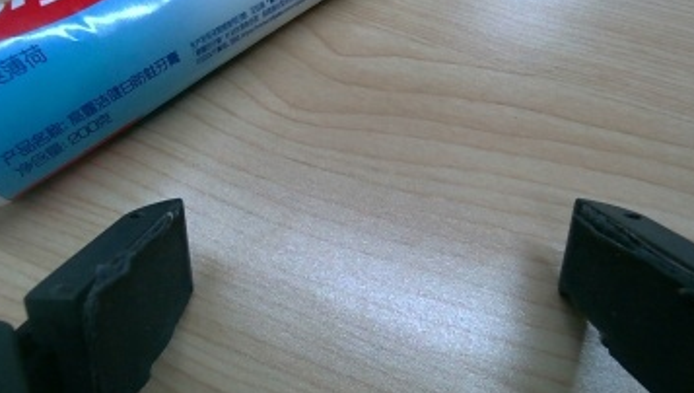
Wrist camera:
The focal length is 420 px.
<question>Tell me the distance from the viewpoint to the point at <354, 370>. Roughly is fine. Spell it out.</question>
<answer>Ten centimetres.</answer>
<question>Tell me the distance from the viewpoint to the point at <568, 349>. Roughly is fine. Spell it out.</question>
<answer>Ten centimetres.</answer>
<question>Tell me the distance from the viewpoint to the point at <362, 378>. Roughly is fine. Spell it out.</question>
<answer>Nine centimetres.</answer>
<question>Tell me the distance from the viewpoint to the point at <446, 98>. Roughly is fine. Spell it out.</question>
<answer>Thirteen centimetres.</answer>
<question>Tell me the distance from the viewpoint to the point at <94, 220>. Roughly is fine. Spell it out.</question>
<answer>Eleven centimetres.</answer>
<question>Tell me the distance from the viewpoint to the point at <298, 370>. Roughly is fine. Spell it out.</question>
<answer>Nine centimetres.</answer>
